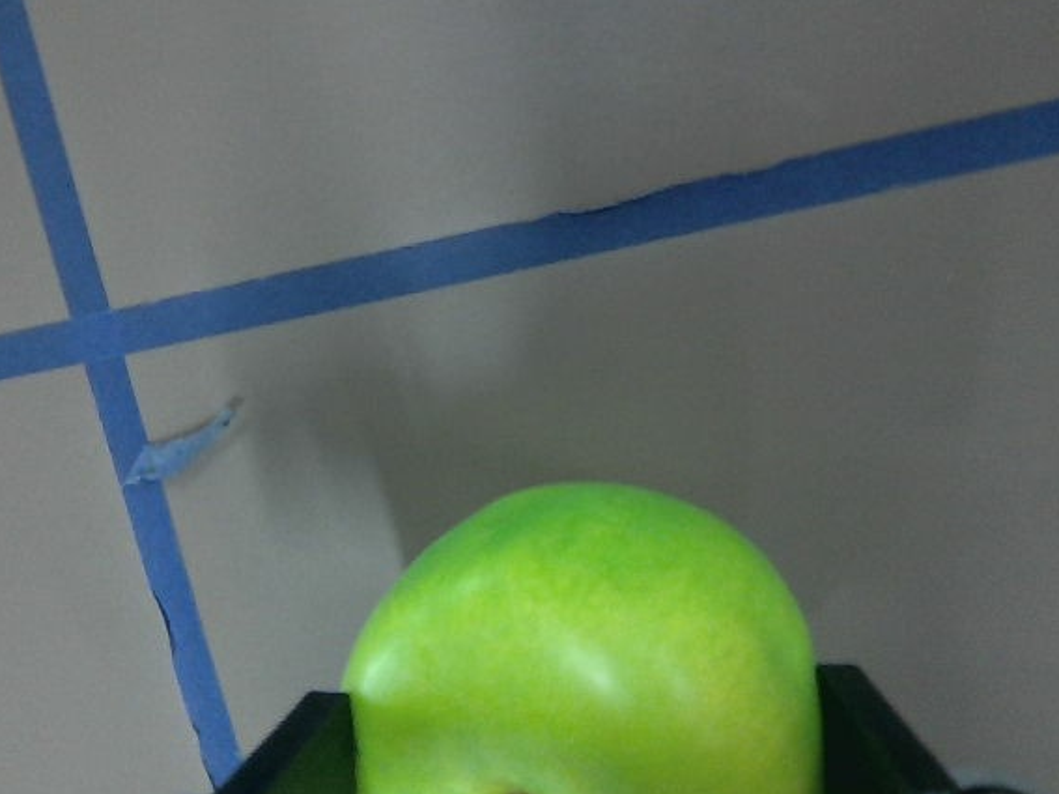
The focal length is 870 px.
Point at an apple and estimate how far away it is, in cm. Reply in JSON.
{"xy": [587, 660], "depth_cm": 13.3}
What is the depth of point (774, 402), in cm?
17.2
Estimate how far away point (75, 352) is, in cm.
18.4
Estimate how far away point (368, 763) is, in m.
0.145
